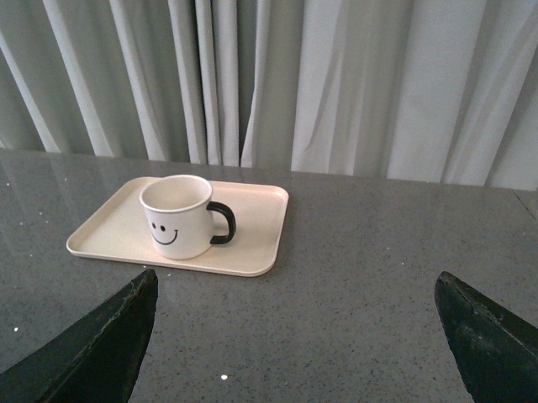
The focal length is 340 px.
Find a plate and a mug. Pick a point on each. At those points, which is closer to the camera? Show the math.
Plate: at (251, 227), depth ≈ 52.3 cm
Mug: at (176, 216), depth ≈ 41.0 cm
Compare the depths: 41.0 < 52.3
Answer: mug
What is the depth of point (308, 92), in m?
0.576
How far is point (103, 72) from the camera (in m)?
0.675
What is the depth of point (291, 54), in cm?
57.8
